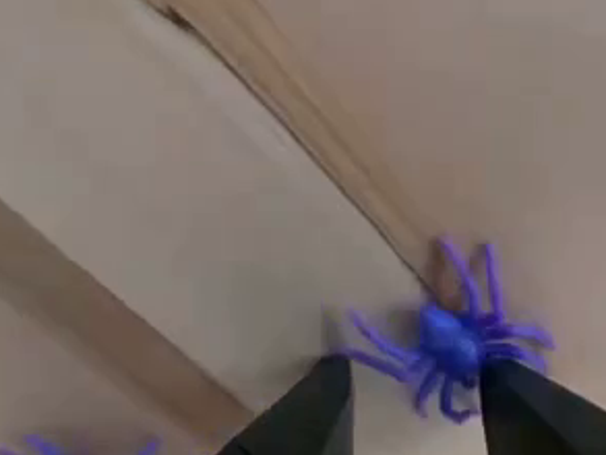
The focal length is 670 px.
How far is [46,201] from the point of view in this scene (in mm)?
95

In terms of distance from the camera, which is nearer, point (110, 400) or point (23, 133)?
point (23, 133)

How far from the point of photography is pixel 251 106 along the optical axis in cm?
8.8

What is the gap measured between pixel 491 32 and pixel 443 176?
0.02 m

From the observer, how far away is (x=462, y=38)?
84mm

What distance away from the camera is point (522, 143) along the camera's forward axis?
0.09 meters

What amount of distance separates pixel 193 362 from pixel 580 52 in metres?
0.07

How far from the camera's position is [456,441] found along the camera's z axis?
0.12m

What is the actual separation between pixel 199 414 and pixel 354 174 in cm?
5.0

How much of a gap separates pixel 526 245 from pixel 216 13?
5.3cm

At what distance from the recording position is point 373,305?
0.10 m

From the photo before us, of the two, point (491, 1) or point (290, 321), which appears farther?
point (290, 321)

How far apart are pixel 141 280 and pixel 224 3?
0.04 meters

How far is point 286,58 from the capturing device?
0.09 meters

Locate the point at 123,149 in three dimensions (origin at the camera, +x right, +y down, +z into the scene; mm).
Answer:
(-23, -10, 91)

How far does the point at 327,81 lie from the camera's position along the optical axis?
0.09 metres

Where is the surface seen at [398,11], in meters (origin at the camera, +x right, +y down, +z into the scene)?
(0.012, -0.026, 0.082)

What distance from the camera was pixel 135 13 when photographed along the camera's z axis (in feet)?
0.27

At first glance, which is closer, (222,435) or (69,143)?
(69,143)

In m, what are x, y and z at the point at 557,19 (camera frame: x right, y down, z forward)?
(0.032, -0.026, 0.082)

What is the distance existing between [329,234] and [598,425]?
0.143 ft
